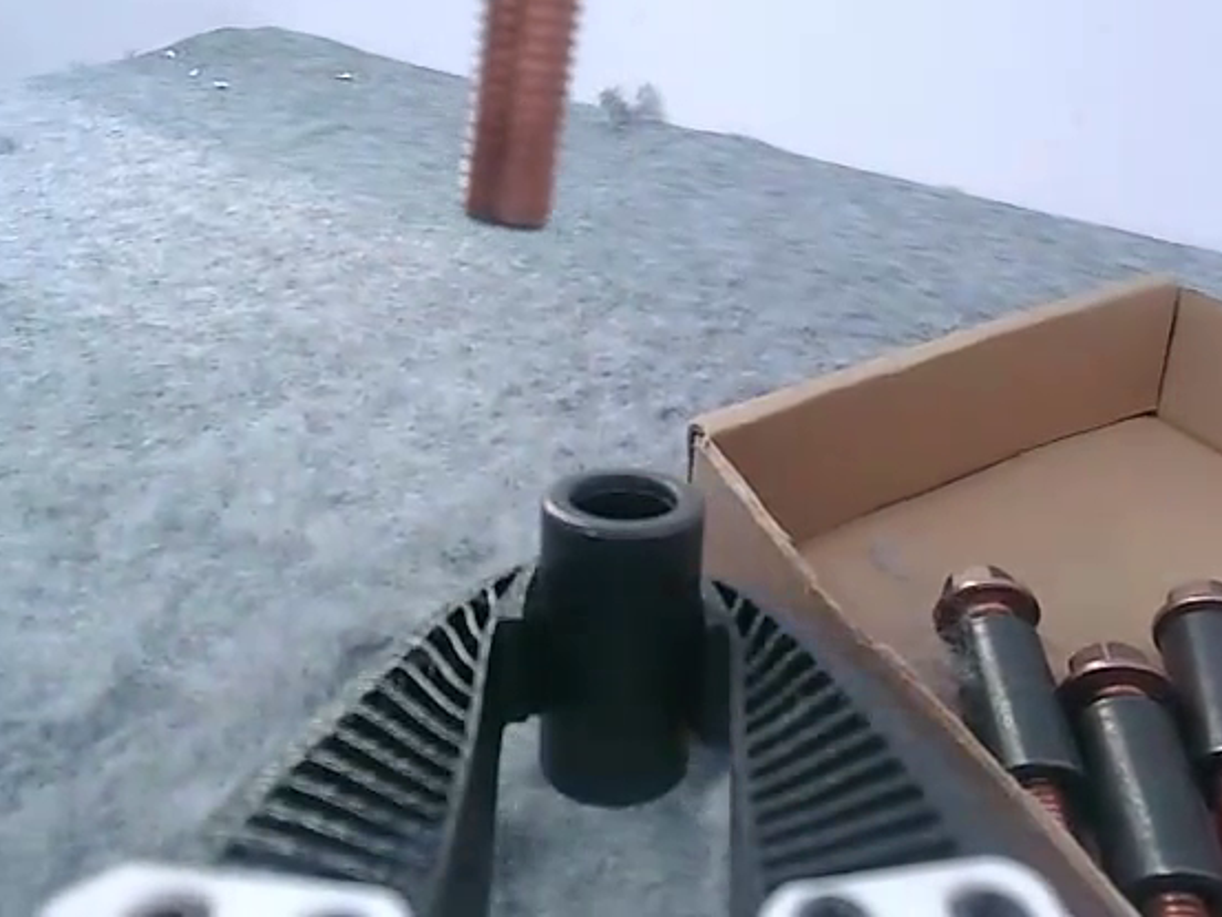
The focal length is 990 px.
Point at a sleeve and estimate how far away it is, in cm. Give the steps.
Position in the image: (617, 553)
Opposite edges: (614, 471), (614, 805)
Size in pixels = 805 − 471 = 334 px
Actual size ≈ 4.1 cm
Depth = focal length × actual size / size in pixels = 990 × 4.1 / 334 = 12.2 cm
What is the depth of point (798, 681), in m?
0.11
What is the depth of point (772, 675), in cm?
10.7
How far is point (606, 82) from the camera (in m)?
0.53
